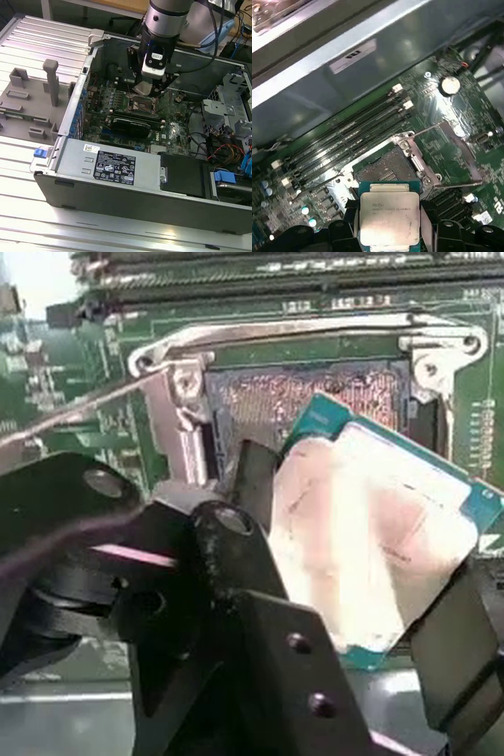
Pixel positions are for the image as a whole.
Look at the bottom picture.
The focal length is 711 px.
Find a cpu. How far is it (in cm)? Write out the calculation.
Position in the image: (372, 540)
Opposite edges: (274, 474), (443, 587)
Apparent size = √((443 − 274)² + (587 − 474)²) = 203 px
Real size ≈ 4.2 cm
Distance = focal length × real size ÷ apparent size = 711 × 4.2 ÷ 203 = 14.7 cm
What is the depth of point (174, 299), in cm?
19.4
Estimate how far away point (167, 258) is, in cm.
18.8
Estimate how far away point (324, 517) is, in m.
0.14
